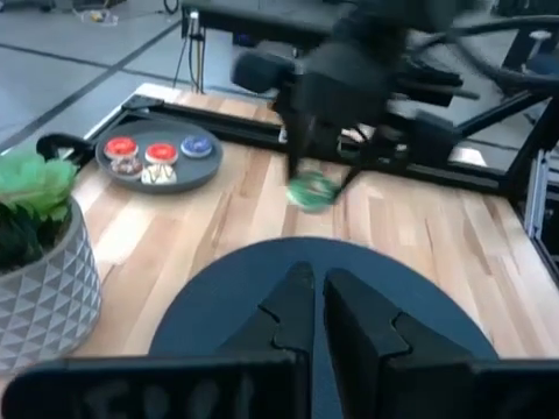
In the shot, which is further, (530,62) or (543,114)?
(530,62)

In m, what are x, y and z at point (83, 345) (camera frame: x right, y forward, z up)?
(-0.190, 0.366, -0.132)

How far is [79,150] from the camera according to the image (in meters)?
0.583

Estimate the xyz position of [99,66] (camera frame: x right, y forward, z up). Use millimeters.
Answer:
(-1398, 2960, 1110)

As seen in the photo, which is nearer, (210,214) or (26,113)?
(210,214)

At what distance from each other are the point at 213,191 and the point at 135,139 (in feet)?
0.607

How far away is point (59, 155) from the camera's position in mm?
581

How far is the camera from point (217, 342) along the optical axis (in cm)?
38.6

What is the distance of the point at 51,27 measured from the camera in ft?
11.253

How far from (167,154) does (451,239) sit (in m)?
0.469

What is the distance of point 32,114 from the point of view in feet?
7.526

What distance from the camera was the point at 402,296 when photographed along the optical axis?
471 millimetres

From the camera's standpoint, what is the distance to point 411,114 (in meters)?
0.290

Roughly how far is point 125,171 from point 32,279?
30.1cm

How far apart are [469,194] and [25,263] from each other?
0.677m

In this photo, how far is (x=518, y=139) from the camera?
304.2 cm

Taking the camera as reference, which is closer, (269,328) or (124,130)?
(269,328)

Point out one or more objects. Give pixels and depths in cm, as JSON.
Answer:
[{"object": "grey plate", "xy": [164, 176], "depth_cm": 56.4}]
